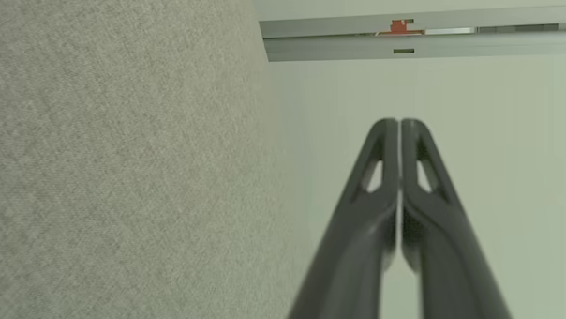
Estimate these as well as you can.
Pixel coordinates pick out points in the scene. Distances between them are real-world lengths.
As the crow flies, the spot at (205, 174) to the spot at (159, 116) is 2.4 in.
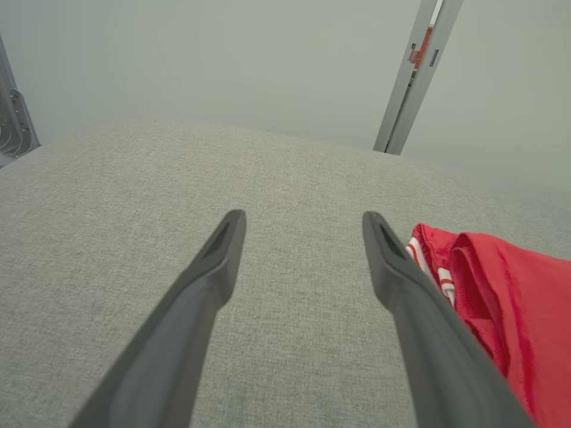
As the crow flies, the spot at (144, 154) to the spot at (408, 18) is 23.1 in.
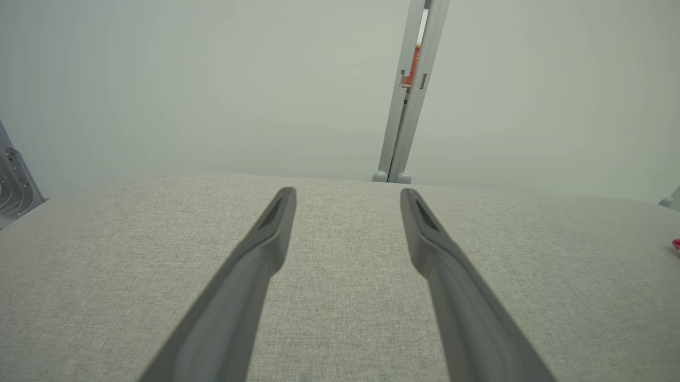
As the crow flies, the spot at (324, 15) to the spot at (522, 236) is 20.8 in.
